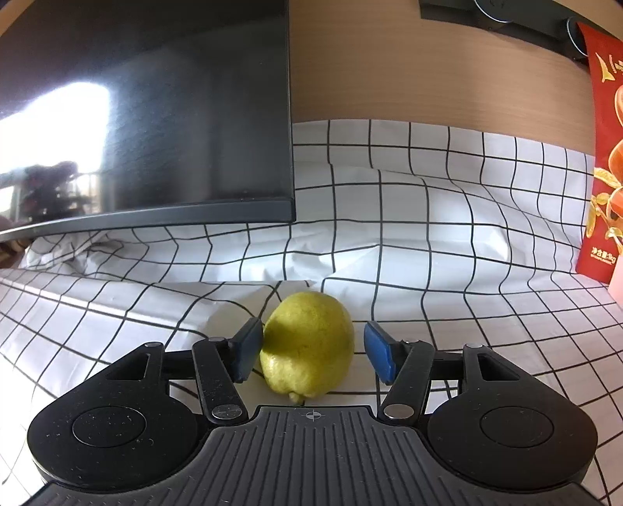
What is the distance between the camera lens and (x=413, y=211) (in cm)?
27.1

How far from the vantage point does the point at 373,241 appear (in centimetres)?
27.4

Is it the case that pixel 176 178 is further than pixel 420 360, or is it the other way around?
pixel 176 178

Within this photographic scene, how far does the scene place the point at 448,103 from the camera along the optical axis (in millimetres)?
274

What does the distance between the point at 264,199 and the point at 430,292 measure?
16.6 centimetres

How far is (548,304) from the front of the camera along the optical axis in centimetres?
22.4

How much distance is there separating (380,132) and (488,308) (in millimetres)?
219

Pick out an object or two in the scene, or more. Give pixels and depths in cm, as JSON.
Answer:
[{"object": "lemon", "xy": [307, 344], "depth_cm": 15.0}]

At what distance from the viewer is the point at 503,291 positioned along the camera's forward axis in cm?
25.3

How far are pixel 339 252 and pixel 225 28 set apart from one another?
22.2cm

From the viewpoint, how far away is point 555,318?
204mm

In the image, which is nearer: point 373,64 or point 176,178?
point 176,178

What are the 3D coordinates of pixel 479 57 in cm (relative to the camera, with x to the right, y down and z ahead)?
(20.0, -23.7, 24.1)

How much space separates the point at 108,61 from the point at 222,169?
0.177 m

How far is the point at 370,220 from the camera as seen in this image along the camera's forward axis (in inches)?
11.21

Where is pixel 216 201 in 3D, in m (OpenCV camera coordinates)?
(-0.071, -0.041, 0.207)

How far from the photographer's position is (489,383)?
62 millimetres

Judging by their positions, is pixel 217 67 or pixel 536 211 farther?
pixel 536 211
